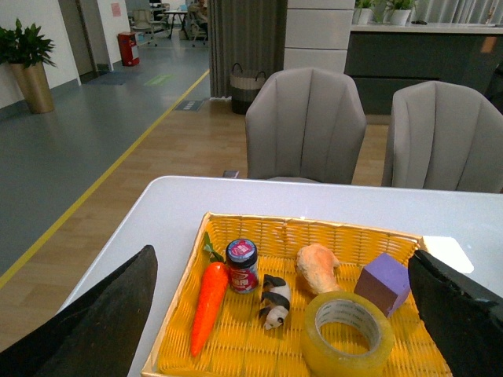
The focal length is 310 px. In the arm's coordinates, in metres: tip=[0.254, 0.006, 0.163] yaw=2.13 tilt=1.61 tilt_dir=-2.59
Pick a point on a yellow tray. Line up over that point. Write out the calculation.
Yellow tray: at (240, 349)
Going straight down, the gripper lands: below the image
Error right in the image ≈ -0.012 m
Error up in the image ≈ 0.189 m
Image right, in the arm's axes = (cos(yaw), sin(yaw)) = (cos(2.13), sin(2.13)) = (-0.531, 0.848)
Image up, in the arm's axes = (-sin(yaw), cos(yaw)) = (-0.848, -0.531)
Move = error right × image right + error up × image up = -0.012 × (-0.531, 0.848) + 0.189 × (-0.848, -0.531) = (-0.154, -0.111) m
Target = tip + move = (0.254, 0.006) + (-0.154, -0.111) = (0.100, -0.105) m
Distance to move = √((-0.154)² + (-0.111)²) = 0.190 m
Already lined up (within 0.02 m)? 0.190 ≥ 0.02, so no
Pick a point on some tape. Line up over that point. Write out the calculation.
Tape: at (346, 308)
Going straight down, the gripper lands: below the image
Error right in the image ≈ 0.132 m
Error up in the image ≈ 0.222 m
Image right, in the arm's axes = (cos(yaw), sin(yaw)) = (cos(2.13), sin(2.13)) = (-0.531, 0.848)
Image up, in the arm's axes = (-sin(yaw), cos(yaw)) = (-0.848, -0.531)
Move = error right × image right + error up × image up = 0.132 × (-0.531, 0.848) + 0.222 × (-0.848, -0.531) = (-0.258, -0.006) m
Target = tip + move = (0.254, 0.006) + (-0.258, -0.006) = (-0.004, 0.000) m
Distance to move = √((-0.258)² + (-0.006)²) = 0.258 m
Already lined up (within 0.02 m)? 0.258 ≥ 0.02, so no
